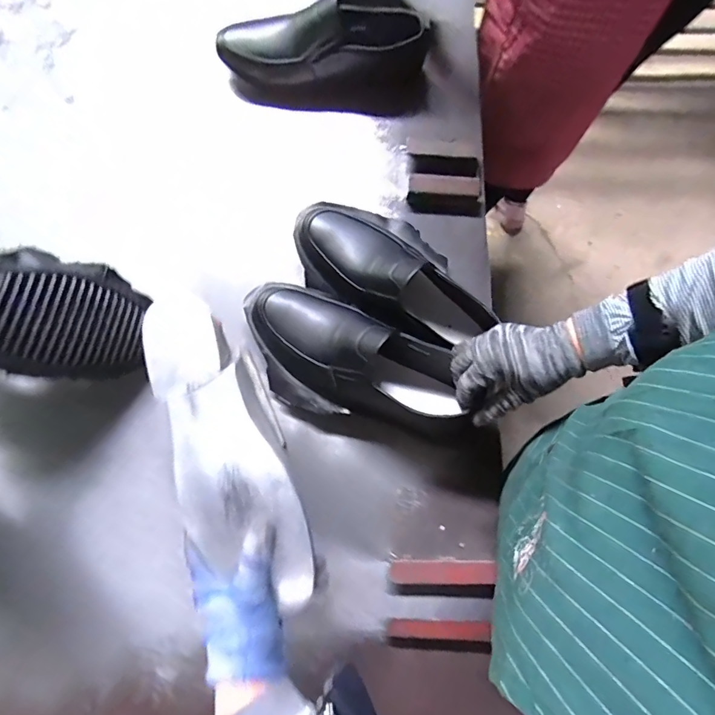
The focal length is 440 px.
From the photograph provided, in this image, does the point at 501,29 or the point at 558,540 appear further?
the point at 501,29

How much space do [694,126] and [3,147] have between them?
210.3 centimetres

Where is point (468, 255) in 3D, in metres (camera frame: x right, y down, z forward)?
(0.157, -0.144, 0.628)

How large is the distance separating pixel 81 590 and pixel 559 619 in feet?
1.766

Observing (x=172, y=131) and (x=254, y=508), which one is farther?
(x=172, y=131)

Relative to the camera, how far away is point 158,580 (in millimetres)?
520

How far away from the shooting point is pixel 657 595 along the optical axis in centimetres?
19.1

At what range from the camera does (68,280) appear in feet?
1.566

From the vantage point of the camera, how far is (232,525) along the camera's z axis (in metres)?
0.355

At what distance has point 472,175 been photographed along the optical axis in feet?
2.115

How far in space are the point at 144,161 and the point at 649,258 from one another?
1.486m

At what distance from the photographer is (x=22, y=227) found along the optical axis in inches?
24.76

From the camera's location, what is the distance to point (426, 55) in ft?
2.189

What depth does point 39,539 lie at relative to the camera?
52.8 cm

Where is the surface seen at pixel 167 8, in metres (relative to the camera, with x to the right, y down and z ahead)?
(-0.296, -0.545, 0.694)

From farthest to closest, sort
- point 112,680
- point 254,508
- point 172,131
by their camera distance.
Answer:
point 172,131, point 112,680, point 254,508

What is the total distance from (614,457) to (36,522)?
618 millimetres

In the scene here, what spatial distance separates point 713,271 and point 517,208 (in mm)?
1142

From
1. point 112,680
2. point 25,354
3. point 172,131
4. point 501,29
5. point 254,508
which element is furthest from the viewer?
point 501,29

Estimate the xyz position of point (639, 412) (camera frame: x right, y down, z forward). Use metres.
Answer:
(0.151, 0.030, 0.239)

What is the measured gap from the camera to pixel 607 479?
0.783 feet

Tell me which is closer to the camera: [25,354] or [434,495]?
[25,354]

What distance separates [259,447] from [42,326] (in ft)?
0.923
